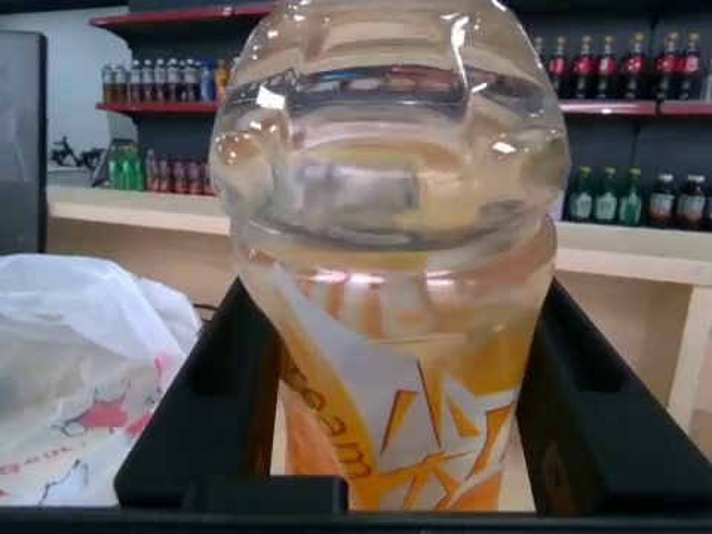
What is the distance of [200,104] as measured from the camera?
191.5 cm

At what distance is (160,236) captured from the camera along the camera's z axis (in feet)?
2.14

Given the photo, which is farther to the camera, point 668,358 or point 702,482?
point 668,358

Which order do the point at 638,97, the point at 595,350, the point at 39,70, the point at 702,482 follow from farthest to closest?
the point at 638,97, the point at 39,70, the point at 595,350, the point at 702,482

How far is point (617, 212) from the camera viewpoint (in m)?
1.62

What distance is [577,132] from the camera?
171.4 centimetres

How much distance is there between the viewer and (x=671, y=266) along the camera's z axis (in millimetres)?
375

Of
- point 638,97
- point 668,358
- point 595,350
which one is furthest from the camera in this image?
point 638,97

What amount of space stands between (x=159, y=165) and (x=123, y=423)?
1.82 metres

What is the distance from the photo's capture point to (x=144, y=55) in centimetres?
205.5

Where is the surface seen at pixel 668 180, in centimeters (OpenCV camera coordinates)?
(102.0, -28.4, 158.0)

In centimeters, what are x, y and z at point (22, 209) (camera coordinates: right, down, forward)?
(-40.9, -7.0, 58.4)

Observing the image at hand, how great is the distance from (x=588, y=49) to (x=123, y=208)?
1.59 meters

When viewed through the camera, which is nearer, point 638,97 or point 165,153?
point 638,97

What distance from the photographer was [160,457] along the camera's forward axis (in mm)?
68

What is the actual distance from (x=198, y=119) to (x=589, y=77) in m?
1.53

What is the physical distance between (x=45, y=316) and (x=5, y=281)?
0.155ft

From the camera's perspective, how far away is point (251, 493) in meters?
0.06

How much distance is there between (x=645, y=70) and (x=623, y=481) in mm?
1828

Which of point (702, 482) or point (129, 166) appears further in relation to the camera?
point (129, 166)

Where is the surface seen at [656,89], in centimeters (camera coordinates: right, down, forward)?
(94.1, -55.7, 151.4)

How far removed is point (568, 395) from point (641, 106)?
5.717ft

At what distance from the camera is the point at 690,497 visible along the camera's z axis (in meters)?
0.06
